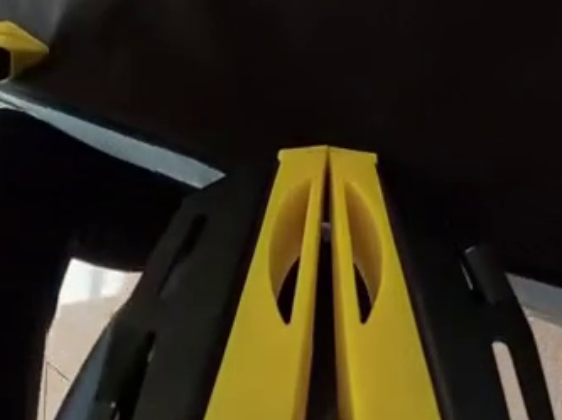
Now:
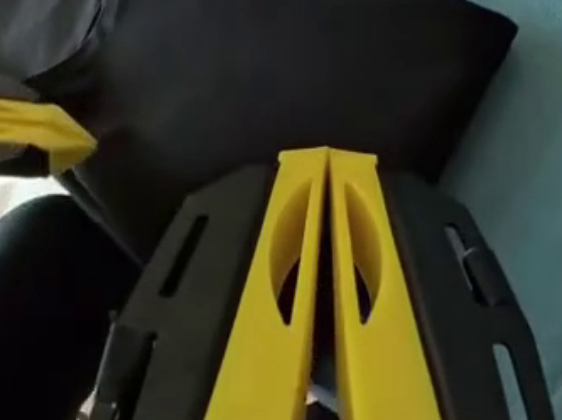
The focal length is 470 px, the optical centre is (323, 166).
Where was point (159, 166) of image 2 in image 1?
[61, 20]
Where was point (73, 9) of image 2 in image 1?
out of view
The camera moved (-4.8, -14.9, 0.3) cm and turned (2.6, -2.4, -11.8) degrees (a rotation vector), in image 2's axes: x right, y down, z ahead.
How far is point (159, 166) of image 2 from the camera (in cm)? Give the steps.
In image 1: (61, 20)
Lens distortion: too large to triangulate
Depth by eye ≈ 36.6 cm
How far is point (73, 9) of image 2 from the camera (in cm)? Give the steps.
In image 1: out of view, so can't triangulate
Depth by eye ≈ 48.6 cm
